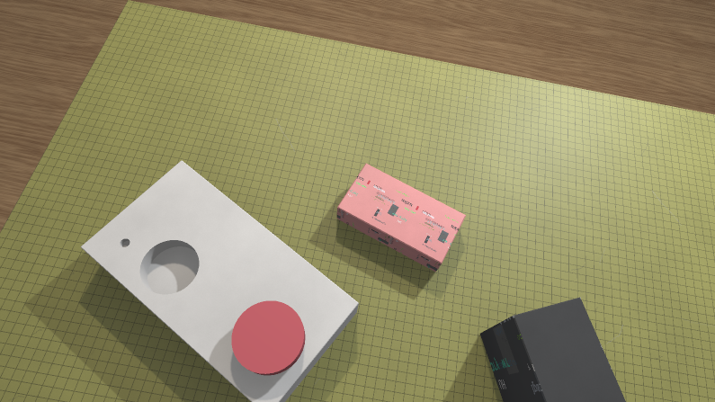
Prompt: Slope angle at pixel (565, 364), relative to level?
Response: approx. 0 degrees

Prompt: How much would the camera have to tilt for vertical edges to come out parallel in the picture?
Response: approx. 65 degrees

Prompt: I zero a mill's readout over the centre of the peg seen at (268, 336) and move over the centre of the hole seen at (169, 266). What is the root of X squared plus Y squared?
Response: approx. 0.100 metres

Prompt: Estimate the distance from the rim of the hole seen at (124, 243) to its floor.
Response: approx. 0.005 metres

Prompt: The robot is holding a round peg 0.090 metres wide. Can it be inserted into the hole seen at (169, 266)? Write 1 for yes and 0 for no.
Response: 0

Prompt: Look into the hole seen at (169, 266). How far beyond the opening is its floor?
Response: approx. 0.016 metres

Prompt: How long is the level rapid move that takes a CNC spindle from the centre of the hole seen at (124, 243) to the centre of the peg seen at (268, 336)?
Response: approx. 0.142 metres

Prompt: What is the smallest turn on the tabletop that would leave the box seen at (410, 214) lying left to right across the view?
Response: approx. 29 degrees

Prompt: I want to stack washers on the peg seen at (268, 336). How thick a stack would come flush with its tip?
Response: approx. 0.015 metres

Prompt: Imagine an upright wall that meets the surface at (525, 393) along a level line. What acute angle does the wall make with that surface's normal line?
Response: approx. 90 degrees

